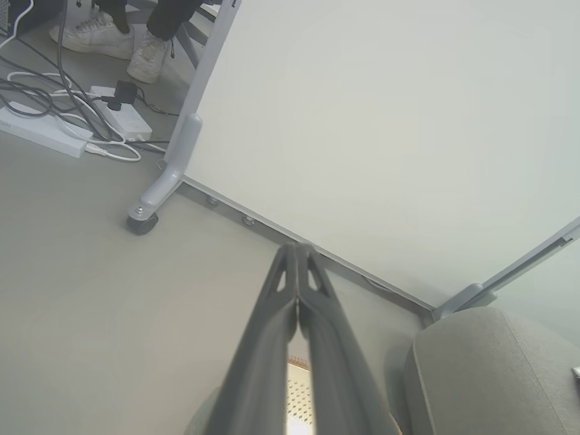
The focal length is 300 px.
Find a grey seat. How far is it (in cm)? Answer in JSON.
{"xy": [491, 382], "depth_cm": 52.3}
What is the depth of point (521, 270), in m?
0.867
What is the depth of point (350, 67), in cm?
58.6
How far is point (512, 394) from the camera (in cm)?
48.8
